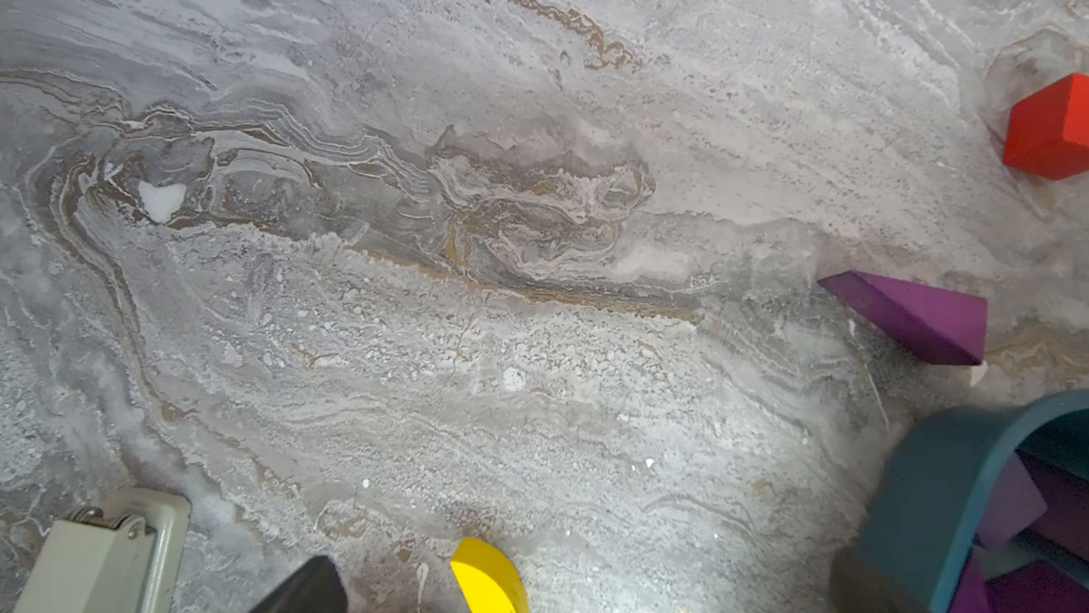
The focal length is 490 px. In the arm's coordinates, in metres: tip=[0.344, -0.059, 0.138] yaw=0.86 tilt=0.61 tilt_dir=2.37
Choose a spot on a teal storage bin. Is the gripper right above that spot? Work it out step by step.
Teal storage bin: pixel (1076, 439)
Where the gripper would land: (574, 458)
Offset right in the image ~ 0.205 m
Offset up in the image ~ 0.009 m
Image right, in the arm's axes = (cos(yaw), sin(yaw)) = (cos(0.86), sin(0.86)) = (0.652, 0.758)
Image up, in the arm's axes = (-sin(yaw), cos(yaw)) = (-0.758, 0.652)
Move = offset right * image right + offset up * image up = 0.205 * (0.652, 0.758) + 0.009 * (-0.758, 0.652) = (0.127, 0.161) m
Goal = tip + move = (0.344, -0.059) + (0.127, 0.161) = (0.471, 0.102) m
Length of the move = sqrt(0.127**2 + 0.161**2) = 0.205 m
Lined up (within 0.02 m)? 0.205 >= 0.02, so no
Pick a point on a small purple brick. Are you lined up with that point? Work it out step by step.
Small purple brick: pixel (935, 320)
Where the gripper would land: (574, 458)
Offset right in the image ~ 0.145 m
Offset up in the image ~ 0.054 m
Image right, in the arm's axes = (cos(yaw), sin(yaw)) = (cos(0.86), sin(0.86)) = (0.652, 0.758)
Image up, in the arm's axes = (-sin(yaw), cos(yaw)) = (-0.758, 0.652)
Move = offset right * image right + offset up * image up = 0.145 * (0.652, 0.758) + 0.054 * (-0.758, 0.652) = (0.054, 0.145) m
Goal = tip + move = (0.344, -0.059) + (0.054, 0.145) = (0.398, 0.086) m
Length of the move = sqrt(0.054**2 + 0.145**2) = 0.155 m
Lined up (within 0.02 m)? 0.155 >= 0.02, so no
